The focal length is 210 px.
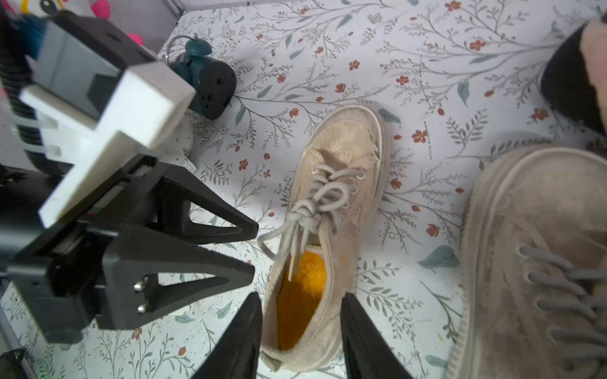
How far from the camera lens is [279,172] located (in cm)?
29.4

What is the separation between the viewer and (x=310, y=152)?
8.98 inches

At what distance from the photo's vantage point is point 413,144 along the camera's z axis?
246mm

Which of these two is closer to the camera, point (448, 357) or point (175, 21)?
point (448, 357)

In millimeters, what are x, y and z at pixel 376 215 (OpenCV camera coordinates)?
(83, 30, 232)

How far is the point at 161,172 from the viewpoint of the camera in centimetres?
14.8

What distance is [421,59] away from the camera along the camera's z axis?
28.0cm

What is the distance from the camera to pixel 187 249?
0.129 meters

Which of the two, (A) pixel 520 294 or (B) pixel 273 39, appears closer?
(A) pixel 520 294

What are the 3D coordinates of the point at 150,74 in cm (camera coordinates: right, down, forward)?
(-7.1, -4.9, 10.0)

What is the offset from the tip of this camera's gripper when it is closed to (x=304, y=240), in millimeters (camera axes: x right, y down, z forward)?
(2, -10, 74)

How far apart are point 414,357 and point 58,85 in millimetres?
288

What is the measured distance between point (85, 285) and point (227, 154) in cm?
24.9

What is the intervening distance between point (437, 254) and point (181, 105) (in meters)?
0.235

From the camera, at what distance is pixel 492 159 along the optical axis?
0.214m

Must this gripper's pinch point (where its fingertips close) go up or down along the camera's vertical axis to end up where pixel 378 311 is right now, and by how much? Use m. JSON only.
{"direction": "down", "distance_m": 0.062}

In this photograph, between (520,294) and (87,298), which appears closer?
(87,298)

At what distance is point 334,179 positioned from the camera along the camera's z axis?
19.5 centimetres

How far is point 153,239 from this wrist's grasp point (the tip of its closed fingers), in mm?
89

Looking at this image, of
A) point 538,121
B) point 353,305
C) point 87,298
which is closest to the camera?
point 353,305

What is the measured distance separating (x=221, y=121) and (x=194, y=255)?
0.286 m

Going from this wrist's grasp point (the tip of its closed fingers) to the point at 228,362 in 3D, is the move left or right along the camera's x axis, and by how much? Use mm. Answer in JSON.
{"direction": "left", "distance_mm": 21}

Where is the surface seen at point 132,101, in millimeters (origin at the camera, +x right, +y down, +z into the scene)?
(-76, -35, 96)

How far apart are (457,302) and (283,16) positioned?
0.490m

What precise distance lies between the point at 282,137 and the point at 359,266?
192 mm

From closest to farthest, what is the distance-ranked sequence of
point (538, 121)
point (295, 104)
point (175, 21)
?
point (538, 121)
point (295, 104)
point (175, 21)

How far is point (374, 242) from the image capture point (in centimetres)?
22.4
